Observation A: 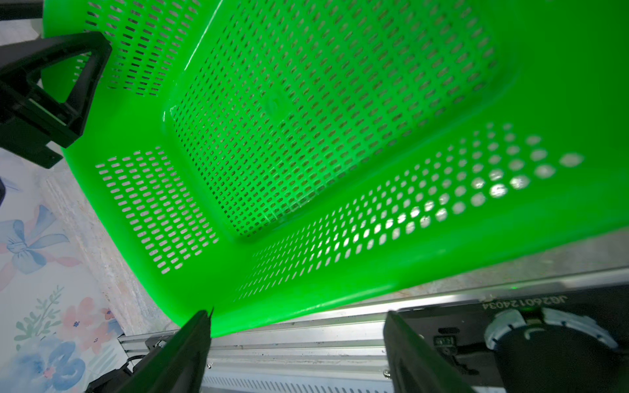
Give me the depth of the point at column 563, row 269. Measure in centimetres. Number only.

15

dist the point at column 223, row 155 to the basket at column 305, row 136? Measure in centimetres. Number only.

11

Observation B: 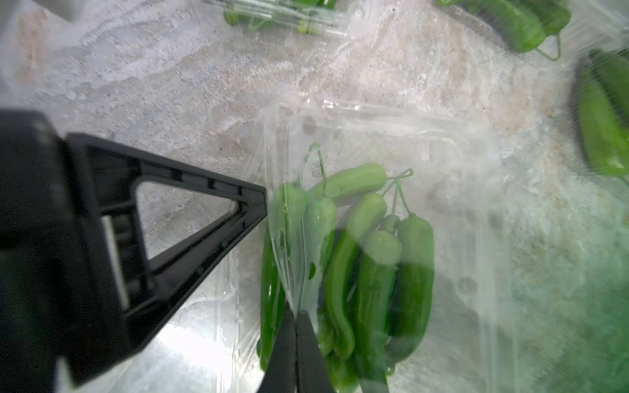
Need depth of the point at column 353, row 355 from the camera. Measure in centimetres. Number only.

12

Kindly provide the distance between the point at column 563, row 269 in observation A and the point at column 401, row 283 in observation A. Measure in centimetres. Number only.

14

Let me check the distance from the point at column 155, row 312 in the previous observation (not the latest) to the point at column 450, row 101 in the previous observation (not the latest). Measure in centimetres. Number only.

60

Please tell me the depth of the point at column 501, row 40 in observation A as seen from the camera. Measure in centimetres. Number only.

13

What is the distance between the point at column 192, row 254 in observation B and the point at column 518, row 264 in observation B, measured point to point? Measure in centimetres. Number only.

26

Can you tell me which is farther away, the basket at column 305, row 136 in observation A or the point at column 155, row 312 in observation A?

point at column 155, row 312 in observation A

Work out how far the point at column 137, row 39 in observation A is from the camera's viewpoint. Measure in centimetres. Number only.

21

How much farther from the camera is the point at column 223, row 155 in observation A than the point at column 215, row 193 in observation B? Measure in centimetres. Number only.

16

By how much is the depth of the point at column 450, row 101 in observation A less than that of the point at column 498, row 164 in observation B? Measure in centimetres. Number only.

6

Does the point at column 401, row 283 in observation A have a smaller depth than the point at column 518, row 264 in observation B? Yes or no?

yes

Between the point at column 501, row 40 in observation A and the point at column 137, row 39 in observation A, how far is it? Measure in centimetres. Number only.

29

